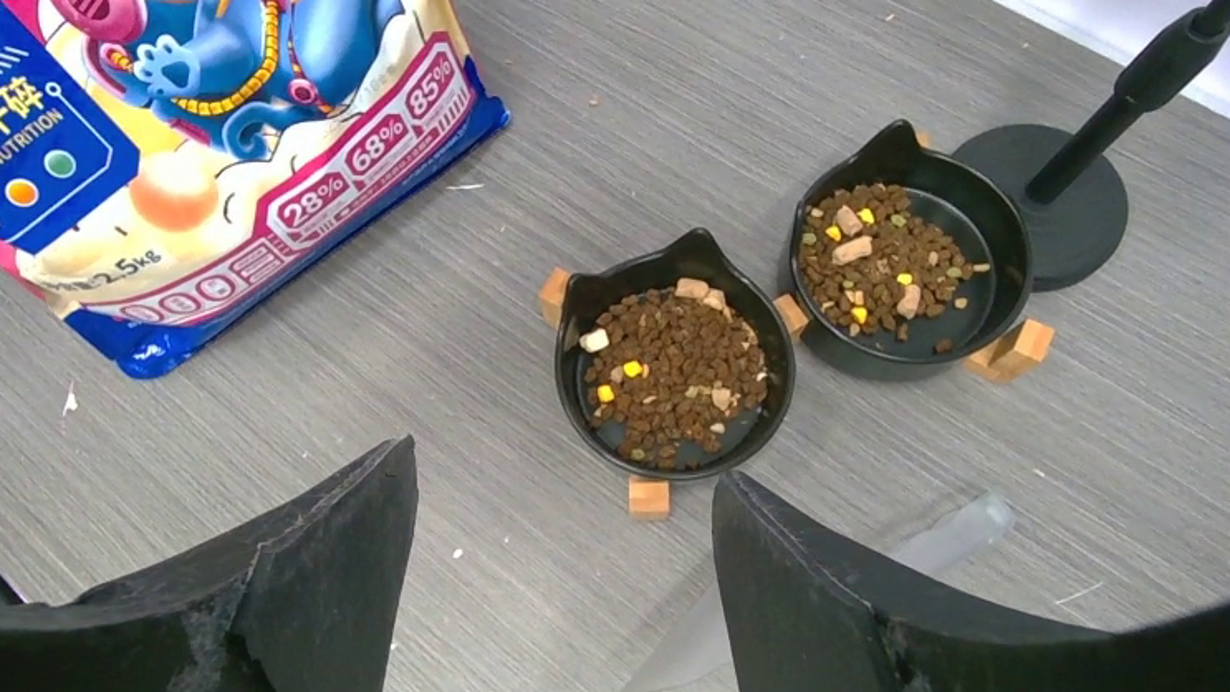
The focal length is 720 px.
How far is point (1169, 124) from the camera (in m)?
0.452
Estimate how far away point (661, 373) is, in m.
0.393
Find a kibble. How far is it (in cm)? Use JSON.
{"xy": [677, 331], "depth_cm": 40.1}
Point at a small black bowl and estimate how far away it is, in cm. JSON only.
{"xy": [692, 257], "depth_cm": 39.7}
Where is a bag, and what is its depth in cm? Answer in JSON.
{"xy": [161, 144], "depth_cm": 32.9}
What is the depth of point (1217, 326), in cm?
41.5
